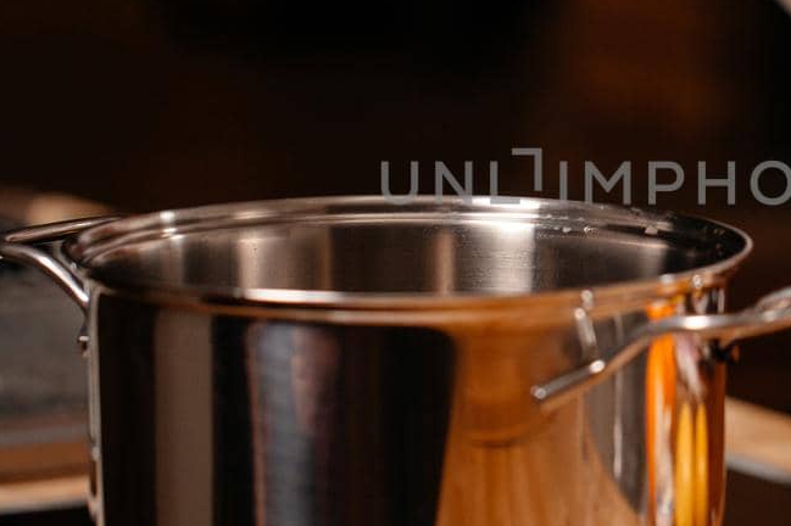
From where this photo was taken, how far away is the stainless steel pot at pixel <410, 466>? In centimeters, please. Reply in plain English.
From where the picture was taken, the stainless steel pot at pixel <410, 466> is about 131.8 cm away.
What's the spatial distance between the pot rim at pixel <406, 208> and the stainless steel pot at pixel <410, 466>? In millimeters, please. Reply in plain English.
A string stretched from the pot rim at pixel <406, 208> to the stainless steel pot at pixel <410, 466> would measure 208 mm.
